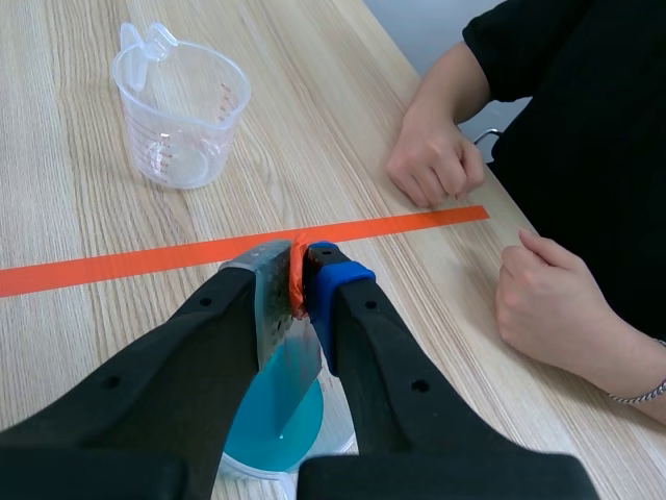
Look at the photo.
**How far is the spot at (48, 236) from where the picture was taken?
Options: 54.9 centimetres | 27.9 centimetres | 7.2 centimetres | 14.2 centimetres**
27.9 centimetres

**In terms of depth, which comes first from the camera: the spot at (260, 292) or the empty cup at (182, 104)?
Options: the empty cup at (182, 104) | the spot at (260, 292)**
the spot at (260, 292)

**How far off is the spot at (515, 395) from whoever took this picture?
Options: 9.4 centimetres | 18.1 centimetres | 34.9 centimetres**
34.9 centimetres

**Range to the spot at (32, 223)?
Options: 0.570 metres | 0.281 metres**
0.281 metres

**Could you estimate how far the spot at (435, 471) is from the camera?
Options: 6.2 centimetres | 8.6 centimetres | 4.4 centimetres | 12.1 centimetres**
4.4 centimetres

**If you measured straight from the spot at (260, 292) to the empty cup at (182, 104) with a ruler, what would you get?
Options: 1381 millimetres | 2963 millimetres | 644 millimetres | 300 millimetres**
300 millimetres

